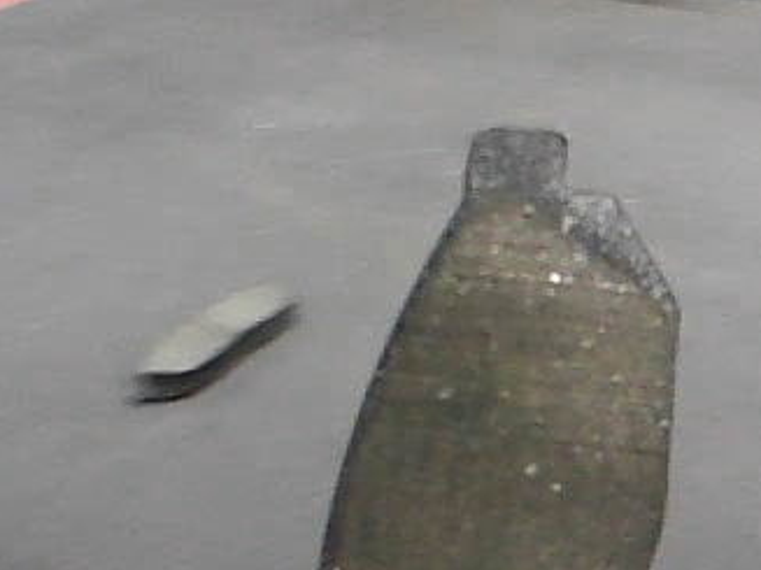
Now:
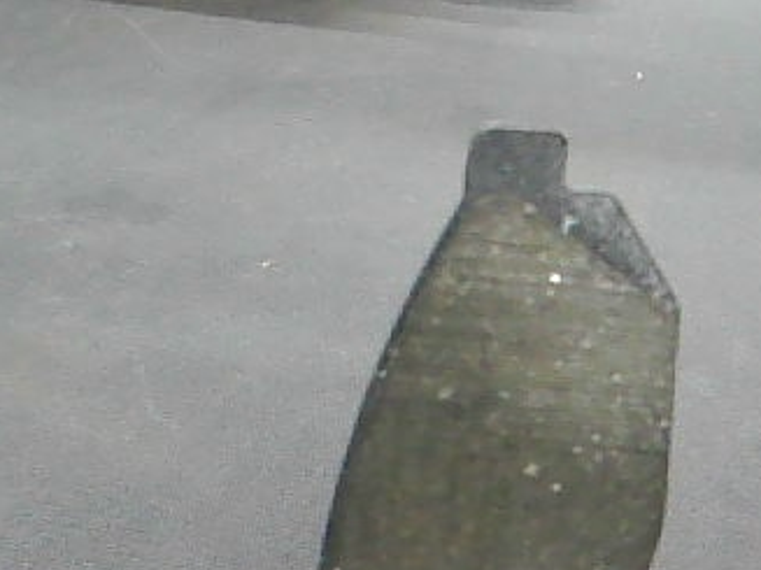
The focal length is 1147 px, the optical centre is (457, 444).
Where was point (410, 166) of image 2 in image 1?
[751, 128]
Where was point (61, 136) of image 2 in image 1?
[435, 84]
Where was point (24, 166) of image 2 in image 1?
[407, 107]
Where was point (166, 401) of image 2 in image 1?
hidden
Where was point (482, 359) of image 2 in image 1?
moved
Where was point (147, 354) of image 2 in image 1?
hidden
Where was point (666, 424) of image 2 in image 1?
moved
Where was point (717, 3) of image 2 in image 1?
out of view
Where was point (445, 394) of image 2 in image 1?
moved
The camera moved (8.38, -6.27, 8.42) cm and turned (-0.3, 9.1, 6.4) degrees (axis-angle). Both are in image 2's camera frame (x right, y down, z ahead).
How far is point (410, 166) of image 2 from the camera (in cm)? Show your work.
Same point in image 1: (751, 128)
Lens distortion: small
Without the rotation = (751, 128) rotated by (0.3, -9.1, -6.4) degrees = (527, 109)
Parallax in x = 527 - 410 = 117 px
Pixels from centre = 527 - 457 = 70 px
Depth = (focal length * move right - pixels from centre * move ahead) / parallax = (1147 * 8.38 - 70 * 8.42) / 117 = (9611.86 - 589.4) / 117 = 9022.46 / 117 = 77.1 cm
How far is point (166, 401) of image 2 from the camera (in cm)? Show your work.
Same point in image 1: hidden, so can't triangulate
Depth by eye ≈ 55.4 cm
